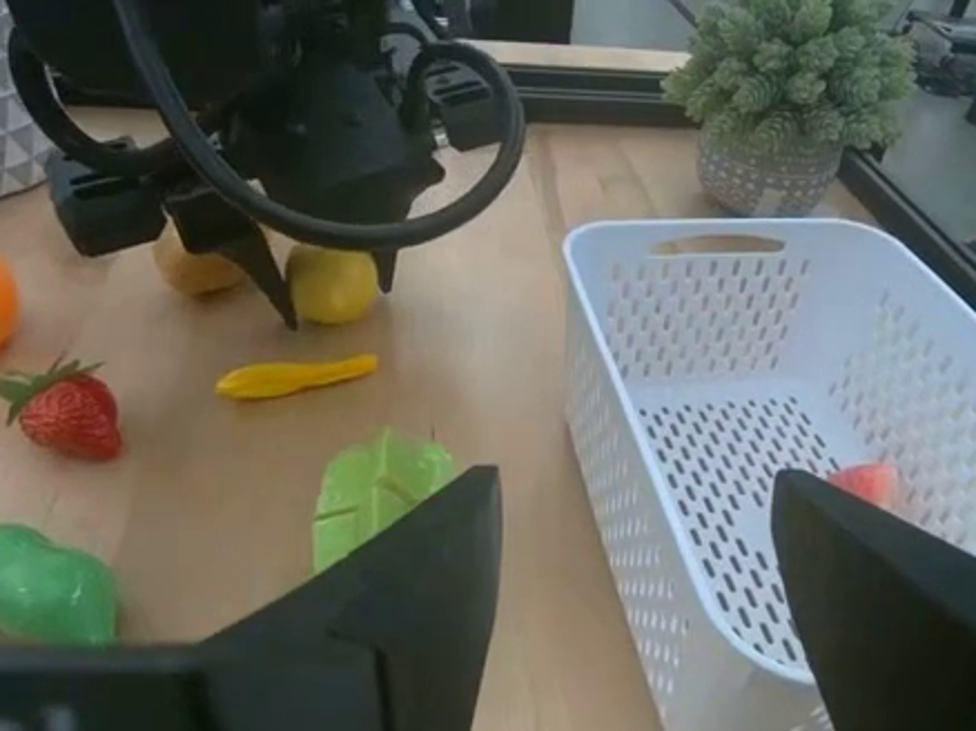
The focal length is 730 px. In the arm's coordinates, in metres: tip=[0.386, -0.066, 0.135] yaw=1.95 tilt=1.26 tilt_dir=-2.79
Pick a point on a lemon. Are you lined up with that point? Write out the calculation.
Lemon: pixel (330, 281)
Going straight down, the gripper lands: below the picture
Offset right in the picture ≈ -0.112 m
Offset up in the picture ≈ 0.226 m
Picture right, in the arm's axes = (cos(yaw), sin(yaw)) = (cos(1.95), sin(1.95)) = (-0.370, 0.929)
Picture up, in the arm's axes = (-sin(yaw), cos(yaw)) = (-0.929, -0.370)
Move = offset right × picture right + offset up × picture up = -0.112 × (-0.370, 0.929) + 0.226 × (-0.929, -0.370) = (-0.169, -0.188) m
Goal = tip + move = (0.386, -0.066) + (-0.169, -0.188) = (0.217, -0.254) m
Length of the move = √((-0.169)² + (-0.188)²) = 0.253 m
Lined up (within 0.02 m)? 0.253 ≥ 0.02, so no
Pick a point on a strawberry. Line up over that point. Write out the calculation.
Strawberry: pixel (70, 413)
Going straight down, the gripper lands: below the picture
Offset right in the picture ≈ -0.187 m
Offset up in the picture ≈ 0.131 m
Picture right, in the arm's axes = (cos(yaw), sin(yaw)) = (cos(1.95), sin(1.95)) = (-0.370, 0.929)
Picture up, in the arm's axes = (-sin(yaw), cos(yaw)) = (-0.929, -0.370)
Move = offset right × picture right + offset up × picture up = -0.187 × (-0.370, 0.929) + 0.131 × (-0.929, -0.370) = (-0.053, -0.222) m
Goal = tip + move = (0.386, -0.066) + (-0.053, -0.222) = (0.333, -0.288) m
Length of the move = √((-0.053)² + (-0.222)²) = 0.228 m
Lined up to begin with (within 0.02 m)? 0.228 ≥ 0.02, so no
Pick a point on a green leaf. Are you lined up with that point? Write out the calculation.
Green leaf: pixel (382, 498)
Going straight down, the gripper lands: below the picture
Offset right in the picture ≈ -0.062 m
Offset up in the picture ≈ 0.091 m
Picture right, in the arm's axes = (cos(yaw), sin(yaw)) = (cos(1.95), sin(1.95)) = (-0.370, 0.929)
Picture up, in the arm's axes = (-sin(yaw), cos(yaw)) = (-0.929, -0.370)
Move = offset right × picture right + offset up × picture up = -0.062 × (-0.370, 0.929) + 0.091 × (-0.929, -0.370) = (-0.062, -0.091) m
Goal = tip + move = (0.386, -0.066) + (-0.062, -0.091) = (0.324, -0.157) m
Length of the move = √((-0.062)² + (-0.091)²) = 0.110 m
Lined up (within 0.02 m)? 0.110 ≥ 0.02, so no
